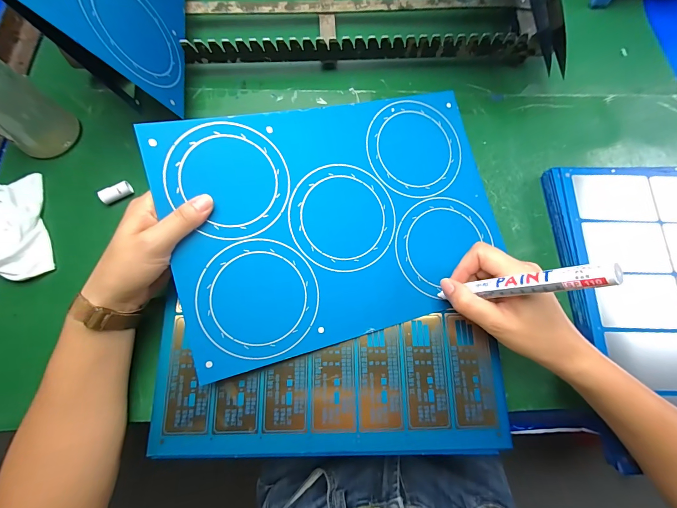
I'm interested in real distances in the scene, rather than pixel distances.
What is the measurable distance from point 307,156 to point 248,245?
0.098 metres

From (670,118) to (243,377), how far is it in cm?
58.2

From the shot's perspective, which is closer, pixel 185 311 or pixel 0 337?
pixel 185 311

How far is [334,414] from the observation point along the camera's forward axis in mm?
269

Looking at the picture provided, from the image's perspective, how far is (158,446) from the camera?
0.258 m

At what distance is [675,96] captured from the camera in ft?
1.307

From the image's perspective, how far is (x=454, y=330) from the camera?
0.956ft

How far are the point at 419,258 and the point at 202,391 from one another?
9.00 inches

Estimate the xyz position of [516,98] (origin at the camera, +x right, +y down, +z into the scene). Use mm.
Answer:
(224, -196, 396)

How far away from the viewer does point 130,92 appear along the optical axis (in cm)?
32.8

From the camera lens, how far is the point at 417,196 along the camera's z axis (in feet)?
1.018

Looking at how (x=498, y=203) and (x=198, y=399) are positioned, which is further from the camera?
(x=498, y=203)

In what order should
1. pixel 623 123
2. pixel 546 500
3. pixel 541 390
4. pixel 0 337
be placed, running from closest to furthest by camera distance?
pixel 541 390 → pixel 0 337 → pixel 623 123 → pixel 546 500

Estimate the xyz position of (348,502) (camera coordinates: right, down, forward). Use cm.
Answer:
(1.1, 26.9, 34.0)

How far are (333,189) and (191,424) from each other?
0.238 meters

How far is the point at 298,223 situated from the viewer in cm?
28.4

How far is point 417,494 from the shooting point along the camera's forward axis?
346 millimetres

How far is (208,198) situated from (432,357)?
0.785 ft

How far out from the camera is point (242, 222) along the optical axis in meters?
0.274

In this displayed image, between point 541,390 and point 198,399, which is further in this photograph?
point 541,390

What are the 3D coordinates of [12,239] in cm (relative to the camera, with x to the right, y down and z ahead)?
(-32.7, -1.4, 31.5)

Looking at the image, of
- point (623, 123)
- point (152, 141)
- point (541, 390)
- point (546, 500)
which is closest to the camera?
point (152, 141)

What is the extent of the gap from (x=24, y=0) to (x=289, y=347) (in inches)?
12.45
